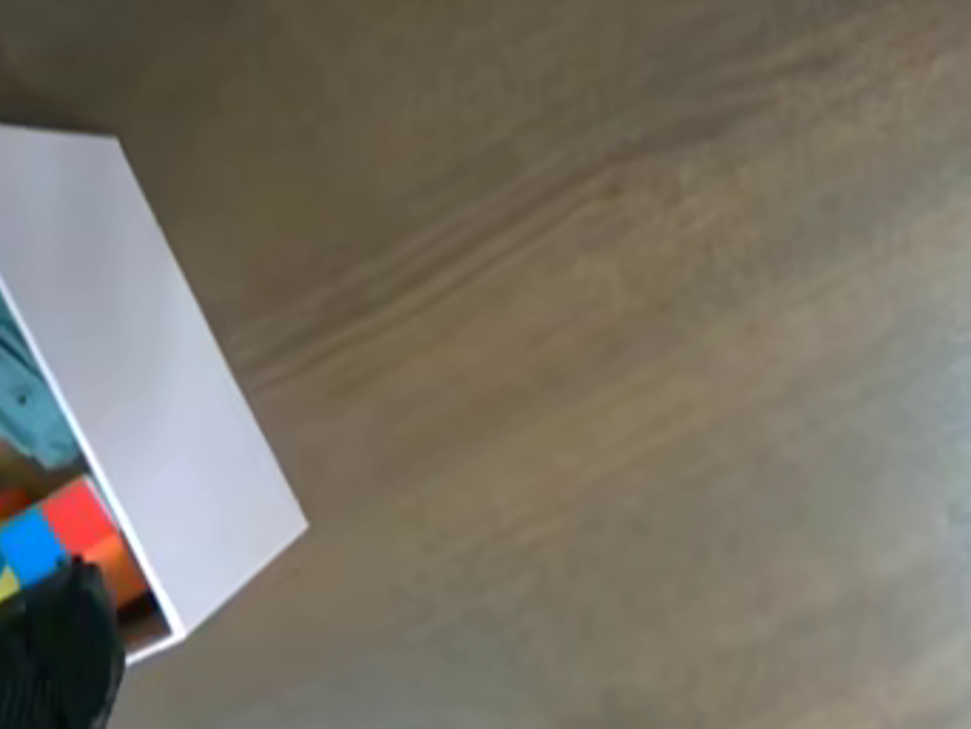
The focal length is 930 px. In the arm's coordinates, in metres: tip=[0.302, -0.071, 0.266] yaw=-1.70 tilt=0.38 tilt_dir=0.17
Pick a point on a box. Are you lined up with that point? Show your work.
Box: at (32, 186)
Where the gripper would land: (649, 318)
Error right in the image ≈ -0.215 m
Error up in the image ≈ 0.051 m
Image right, in the arm's axes = (cos(yaw), sin(yaw)) = (cos(-1.70), sin(-1.70)) = (-0.129, -0.992)
Image up, in the arm's axes = (-sin(yaw), cos(yaw)) = (0.992, -0.129)
Move = error right * image right + error up * image up = -0.215 * (-0.129, -0.992) + 0.051 * (0.992, -0.129) = (0.078, 0.207) m
Goal = tip + move = (0.302, -0.071) + (0.078, 0.207) = (0.380, 0.136) m
Length of the move = sqrt(0.078^2 + 0.207^2) = 0.221 m
Lined up (within 0.02 m)? 0.221 >= 0.02, so no
